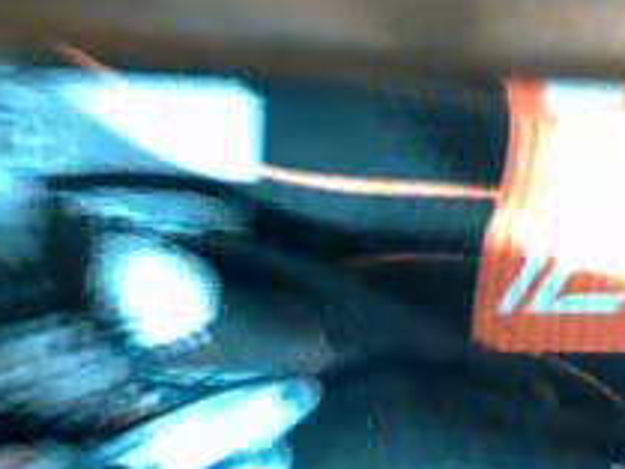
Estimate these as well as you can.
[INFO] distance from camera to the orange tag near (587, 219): 13.2 centimeters
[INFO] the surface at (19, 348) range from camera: 11.5 centimeters
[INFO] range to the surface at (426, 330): 13.2 centimeters
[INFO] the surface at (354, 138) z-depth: 11.9 centimeters
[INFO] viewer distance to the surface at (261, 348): 11.9 centimeters
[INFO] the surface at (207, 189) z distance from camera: 11.7 centimeters
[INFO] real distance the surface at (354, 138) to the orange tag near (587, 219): 3.7 centimeters
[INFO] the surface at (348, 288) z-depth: 12.5 centimeters
